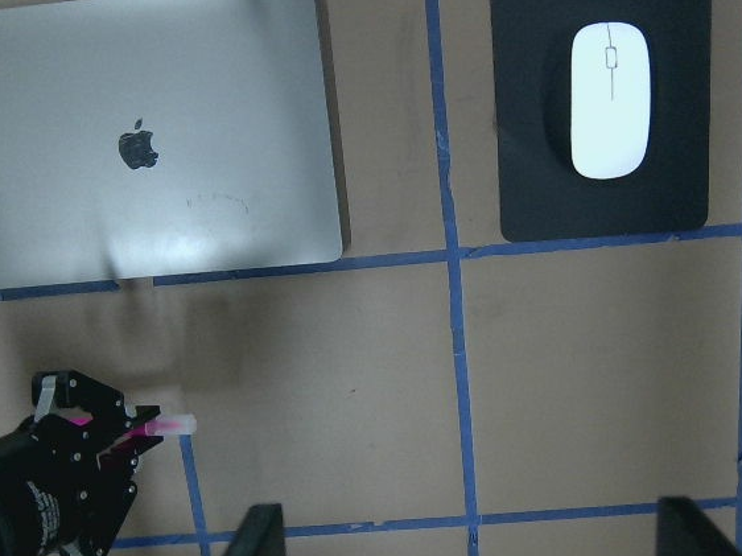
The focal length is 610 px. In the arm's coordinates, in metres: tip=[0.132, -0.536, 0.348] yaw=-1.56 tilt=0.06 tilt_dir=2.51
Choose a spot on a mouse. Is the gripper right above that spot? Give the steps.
Mouse: pixel (610, 56)
Where the gripper would land: (452, 302)
Offset right in the picture ≈ 0.118 m
Offset up in the picture ≈ 0.188 m
Picture right, in the arm's axes = (cos(yaw), sin(yaw)) = (cos(-1.56), sin(-1.56)) = (0.011, -1.000)
Picture up, in the arm's axes = (-sin(yaw), cos(yaw)) = (1.000, 0.011)
Move = offset right * picture right + offset up * picture up = 0.118 * (0.011, -1.000) + 0.188 * (1.000, 0.011) = (0.189, -0.116) m
Goal = tip + move = (0.132, -0.536) + (0.189, -0.116) = (0.321, -0.652) m
Distance to move = sqrt(0.189^2 + (-0.116)^2) = 0.222 m
Lined up (within 0.02 m)? 0.222 >= 0.02, so no
